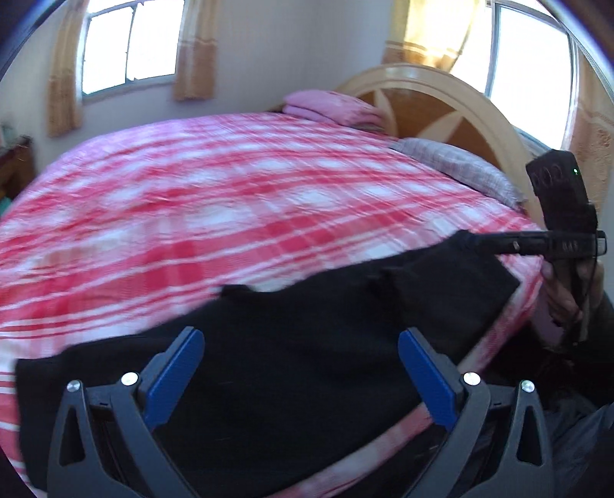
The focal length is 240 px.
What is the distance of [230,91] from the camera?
171.5 cm

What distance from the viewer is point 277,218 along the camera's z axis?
33.0 cm

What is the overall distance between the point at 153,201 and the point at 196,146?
0.354 metres

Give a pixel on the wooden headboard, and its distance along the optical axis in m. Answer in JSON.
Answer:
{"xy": [441, 104], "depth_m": 0.900}

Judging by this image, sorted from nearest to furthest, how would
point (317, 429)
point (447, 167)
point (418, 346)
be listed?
point (418, 346) → point (317, 429) → point (447, 167)

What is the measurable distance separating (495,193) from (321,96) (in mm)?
1128

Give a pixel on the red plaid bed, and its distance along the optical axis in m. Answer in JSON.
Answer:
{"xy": [230, 199], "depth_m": 0.358}

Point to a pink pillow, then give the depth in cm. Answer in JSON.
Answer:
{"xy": [330, 107], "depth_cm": 113.0}

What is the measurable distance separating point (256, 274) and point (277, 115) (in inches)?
54.82

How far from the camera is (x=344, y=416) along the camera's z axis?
0.483 ft

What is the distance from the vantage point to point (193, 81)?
4.606 ft

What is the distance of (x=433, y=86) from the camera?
2.909 feet

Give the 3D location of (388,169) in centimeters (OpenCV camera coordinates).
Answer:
(27.3, -28.5, 64.8)

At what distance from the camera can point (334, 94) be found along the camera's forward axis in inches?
46.76

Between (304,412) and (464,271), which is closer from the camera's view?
(304,412)

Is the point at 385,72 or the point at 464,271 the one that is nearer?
the point at 464,271

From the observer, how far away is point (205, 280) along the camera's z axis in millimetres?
225

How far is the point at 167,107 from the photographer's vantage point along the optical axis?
1528 millimetres

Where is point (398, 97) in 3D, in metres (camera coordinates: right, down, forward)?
(0.626, -1.040, 1.126)

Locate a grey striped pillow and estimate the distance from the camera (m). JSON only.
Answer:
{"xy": [457, 165], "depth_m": 0.724}

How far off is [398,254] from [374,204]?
0.511 ft

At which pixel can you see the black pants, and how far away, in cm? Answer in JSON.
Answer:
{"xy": [292, 368], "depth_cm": 16.8}
